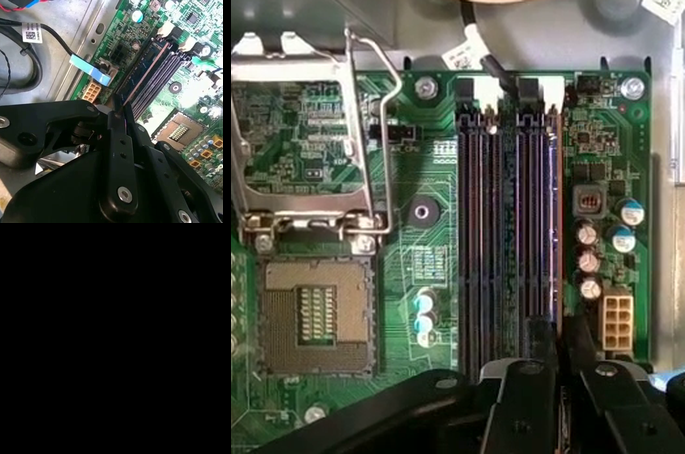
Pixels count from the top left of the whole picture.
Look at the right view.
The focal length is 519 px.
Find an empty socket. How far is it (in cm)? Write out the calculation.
Position in the image: (314, 310)
Endpoints: (317, 259), (317, 373)
Size in pixels = 373 - 259 = 114 px
True size: about 4.1 cm
Distance = focal length * true size / size in pixels = 519 * 4.1 / 114 = 18.7 cm
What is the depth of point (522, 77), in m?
0.17
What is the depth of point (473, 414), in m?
0.10
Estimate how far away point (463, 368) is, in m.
0.18
